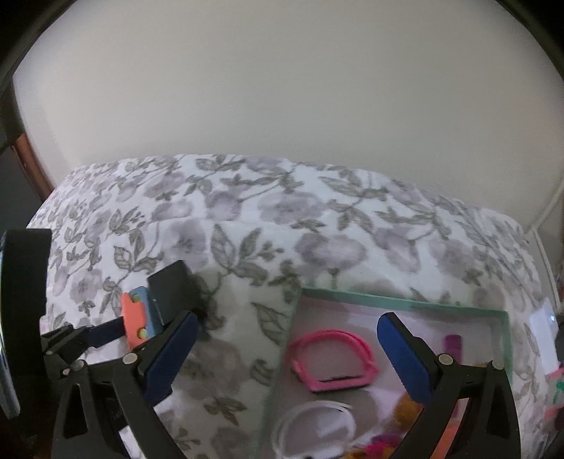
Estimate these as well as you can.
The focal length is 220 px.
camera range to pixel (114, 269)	21.1 centimetres
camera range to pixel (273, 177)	29.1 centimetres
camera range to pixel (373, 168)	30.7 centimetres
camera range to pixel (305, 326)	16.9 centimetres
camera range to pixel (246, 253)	21.9 centimetres
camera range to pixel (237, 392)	14.2 centimetres
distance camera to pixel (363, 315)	17.2 centimetres
